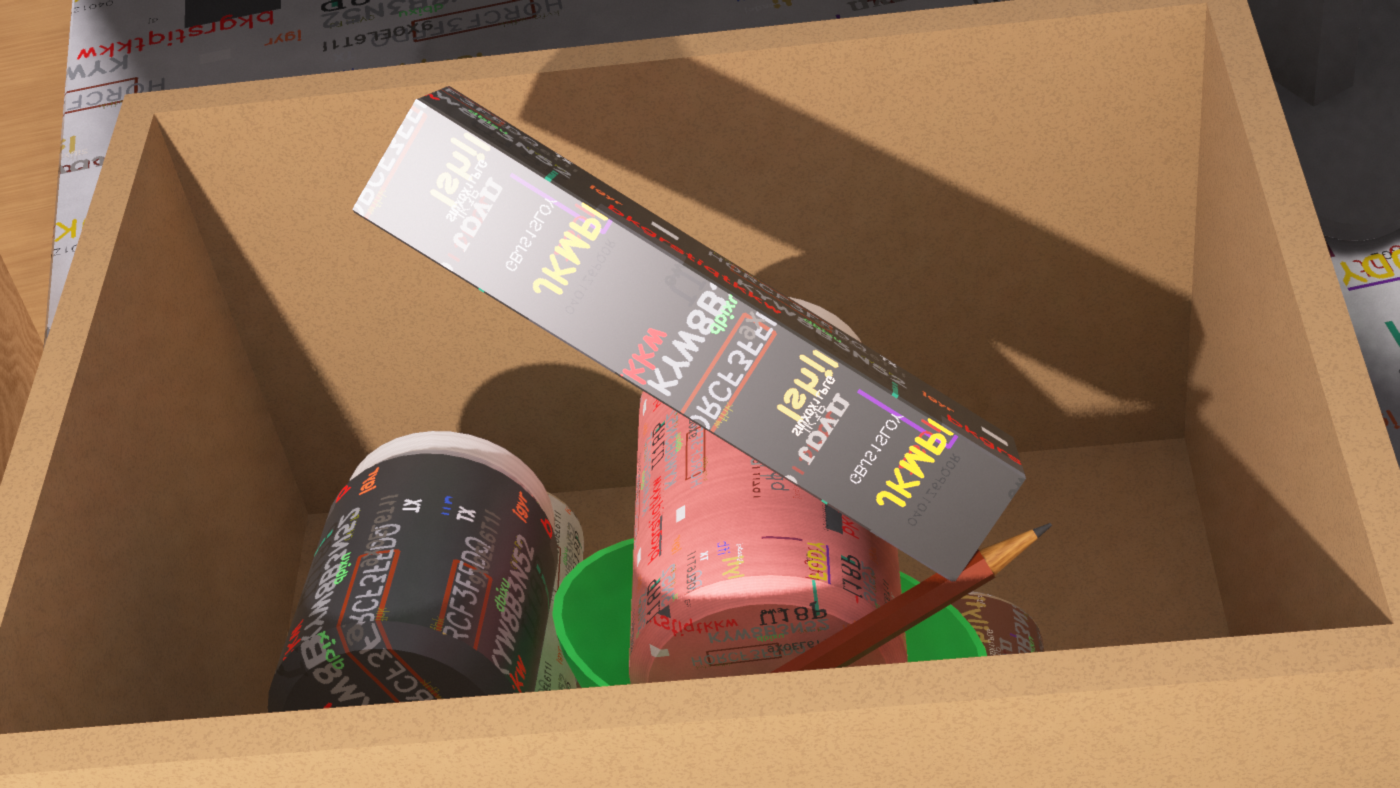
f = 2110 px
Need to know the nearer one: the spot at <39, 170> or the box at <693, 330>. The box at <693, 330>
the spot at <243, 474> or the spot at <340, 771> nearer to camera The spot at <340, 771>
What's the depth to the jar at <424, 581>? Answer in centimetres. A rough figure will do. 66 centimeters
